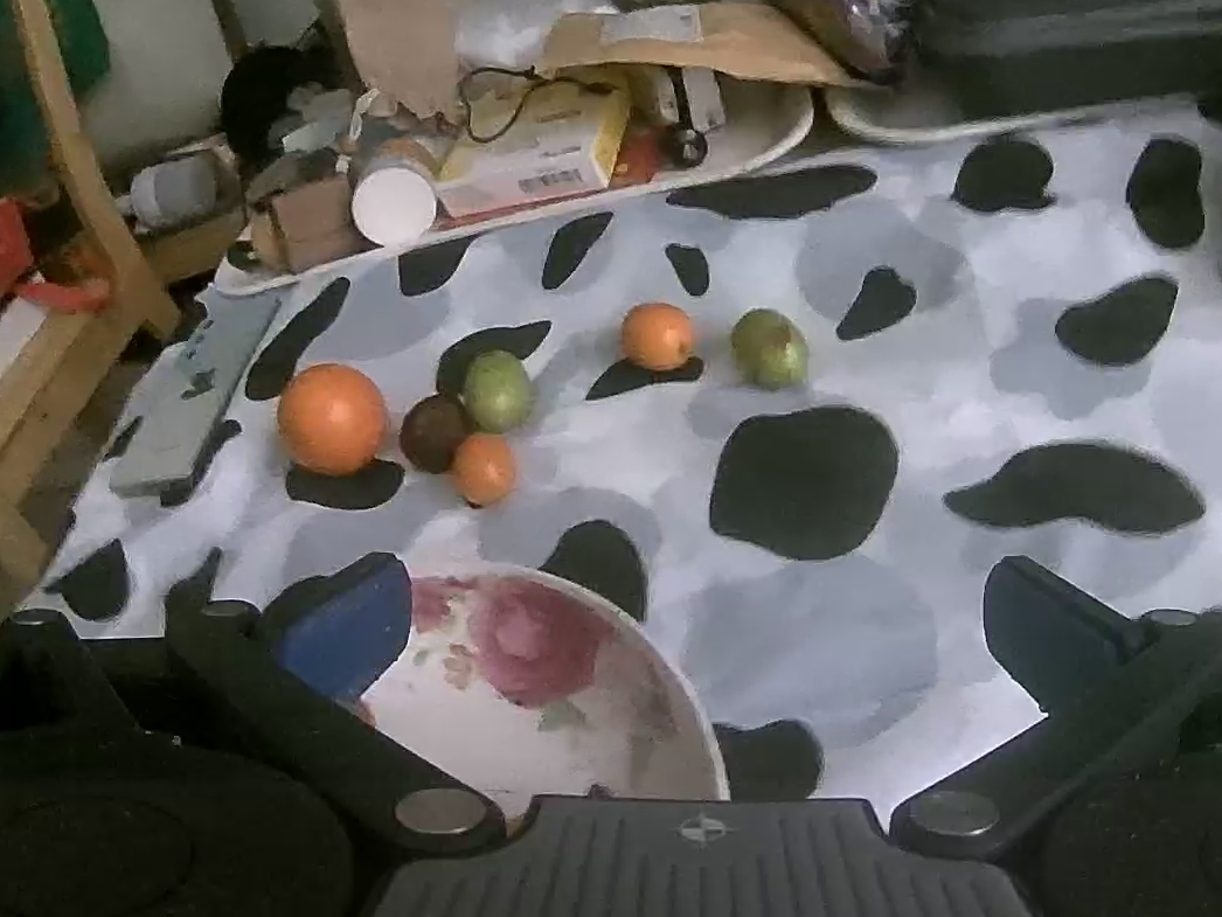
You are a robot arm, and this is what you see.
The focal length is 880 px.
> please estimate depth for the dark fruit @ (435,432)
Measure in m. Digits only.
0.368
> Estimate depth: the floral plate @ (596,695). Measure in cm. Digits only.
25.8
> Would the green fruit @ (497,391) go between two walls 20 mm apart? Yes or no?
no
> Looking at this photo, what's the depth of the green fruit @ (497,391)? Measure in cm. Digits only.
37.3
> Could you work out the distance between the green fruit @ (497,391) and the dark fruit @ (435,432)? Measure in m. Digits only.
0.033
